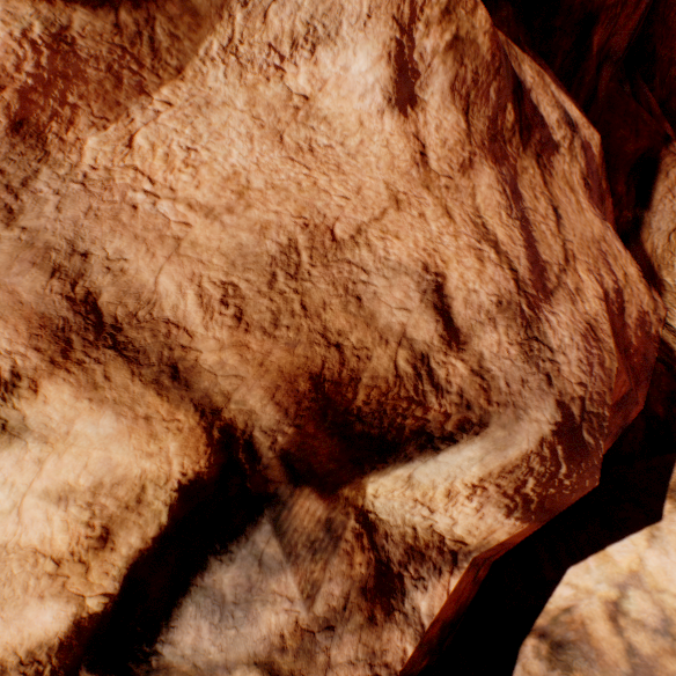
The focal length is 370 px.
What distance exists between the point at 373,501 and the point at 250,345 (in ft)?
4.62

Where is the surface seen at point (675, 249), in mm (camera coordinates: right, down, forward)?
(5464, -1424, 6205)

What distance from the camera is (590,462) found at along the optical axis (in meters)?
2.31

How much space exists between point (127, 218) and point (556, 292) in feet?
9.03

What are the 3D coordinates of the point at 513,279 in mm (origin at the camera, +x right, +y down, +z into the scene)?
(1163, -385, 2511)

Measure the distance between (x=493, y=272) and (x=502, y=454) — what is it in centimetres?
114

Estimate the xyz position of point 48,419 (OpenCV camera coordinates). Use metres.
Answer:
(-1.39, 0.39, 1.73)

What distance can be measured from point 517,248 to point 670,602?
3040 mm

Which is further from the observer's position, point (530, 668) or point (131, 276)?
point (530, 668)

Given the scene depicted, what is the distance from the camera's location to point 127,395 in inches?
68.4

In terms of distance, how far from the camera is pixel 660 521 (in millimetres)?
3394

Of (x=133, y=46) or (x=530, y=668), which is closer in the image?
(x=133, y=46)

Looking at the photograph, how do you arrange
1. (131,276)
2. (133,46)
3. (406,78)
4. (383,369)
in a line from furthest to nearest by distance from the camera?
(406,78)
(133,46)
(383,369)
(131,276)

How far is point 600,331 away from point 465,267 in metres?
1.23

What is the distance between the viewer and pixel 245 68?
2.47m

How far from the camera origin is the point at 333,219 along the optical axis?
221 centimetres

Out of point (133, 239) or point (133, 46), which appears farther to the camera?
point (133, 46)

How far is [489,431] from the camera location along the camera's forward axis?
211 centimetres

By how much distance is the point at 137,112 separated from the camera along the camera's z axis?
6.87ft

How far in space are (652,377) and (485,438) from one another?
15.1ft

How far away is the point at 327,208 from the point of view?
224 centimetres

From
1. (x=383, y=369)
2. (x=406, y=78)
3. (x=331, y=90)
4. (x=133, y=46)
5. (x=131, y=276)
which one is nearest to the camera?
(x=131, y=276)

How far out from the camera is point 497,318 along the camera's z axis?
2305mm
